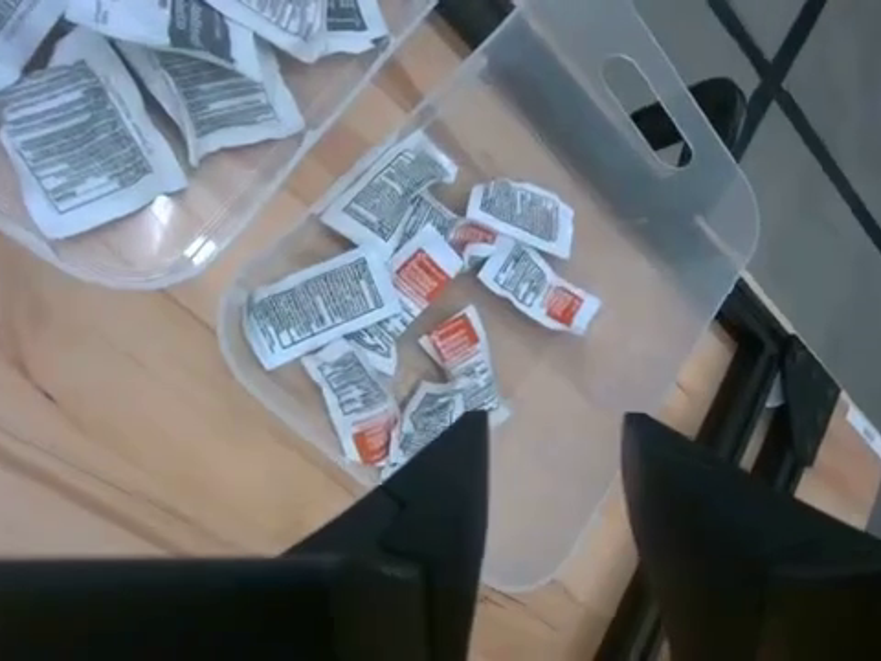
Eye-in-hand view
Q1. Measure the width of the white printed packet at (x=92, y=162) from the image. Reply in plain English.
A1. Width-wise, the white printed packet at (x=92, y=162) comes in at 4.4 cm.

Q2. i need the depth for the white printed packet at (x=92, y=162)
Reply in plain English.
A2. The white printed packet at (x=92, y=162) is at a depth of 19.6 cm.

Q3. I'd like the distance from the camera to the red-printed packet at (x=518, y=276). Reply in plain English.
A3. Relative to the camera, the red-printed packet at (x=518, y=276) sits at a depth of 27.8 cm.

